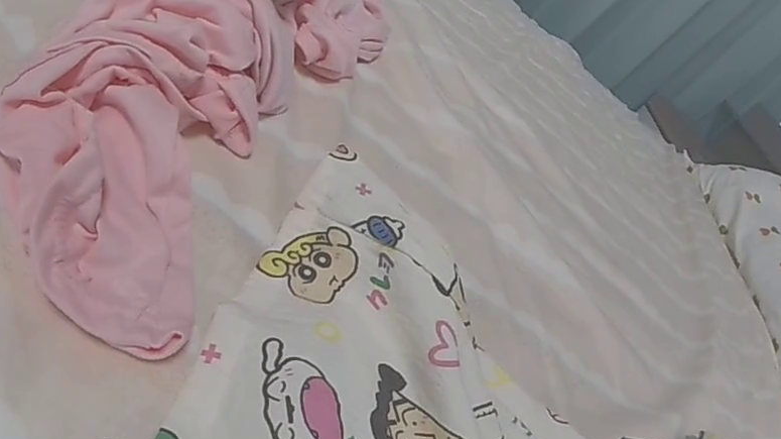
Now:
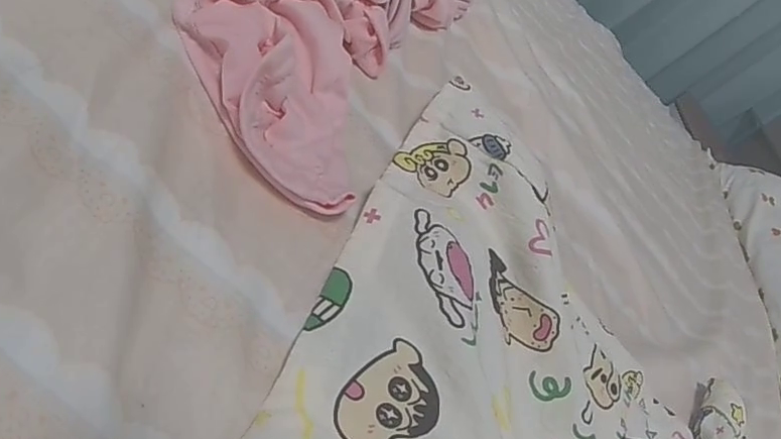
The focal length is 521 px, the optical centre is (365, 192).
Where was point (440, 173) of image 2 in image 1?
[321, 270]
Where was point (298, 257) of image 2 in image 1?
[115, 421]
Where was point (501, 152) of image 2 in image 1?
[391, 238]
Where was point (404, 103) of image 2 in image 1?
[284, 183]
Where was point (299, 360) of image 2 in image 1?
out of view
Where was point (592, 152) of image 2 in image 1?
[544, 189]
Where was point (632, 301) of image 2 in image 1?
[597, 363]
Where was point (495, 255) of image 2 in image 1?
[388, 371]
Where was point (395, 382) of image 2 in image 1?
out of view
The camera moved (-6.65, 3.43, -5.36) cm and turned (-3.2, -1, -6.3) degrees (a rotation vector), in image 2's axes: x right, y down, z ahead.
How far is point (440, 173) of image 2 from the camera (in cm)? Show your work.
Same point in image 1: (321, 270)
Lens distortion: small
Corrected for the turn = (321, 270) rotated by (3.2, 1, 6.3) degrees = (324, 236)
Disparity in x = 324 - 440 = -116 px
Pixels from centre = 324 - 365 = -41 px
Depth = (focal length × move right - pixels from centre × move ahead) / disparity = (521 × (-6.65) - (-41) × (-5.36)) / (-116) = (-3464.65 - 219.76) / (-116) = -3684.41 / (-116) = 31.8 cm
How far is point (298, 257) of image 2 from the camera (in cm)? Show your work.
Same point in image 1: (115, 421)
Lens distortion: too large to triangulate
Depth by eye ≈ 23.1 cm
